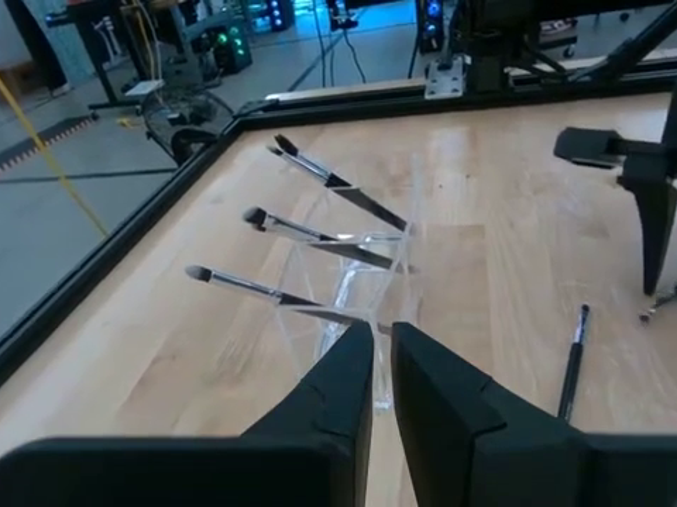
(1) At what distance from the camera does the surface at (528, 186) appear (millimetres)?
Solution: I'd say 426 millimeters.
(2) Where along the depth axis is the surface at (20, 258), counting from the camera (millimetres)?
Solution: It's roughly 2251 millimeters from the lens.
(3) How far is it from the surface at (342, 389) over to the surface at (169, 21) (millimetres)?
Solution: Around 4248 millimeters.
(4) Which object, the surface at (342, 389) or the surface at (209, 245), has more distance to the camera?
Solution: The surface at (209, 245).
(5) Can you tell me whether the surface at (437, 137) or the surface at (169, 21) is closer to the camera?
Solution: The nearer one is the surface at (437, 137).
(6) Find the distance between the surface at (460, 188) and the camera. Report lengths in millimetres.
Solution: That's 445 millimeters.
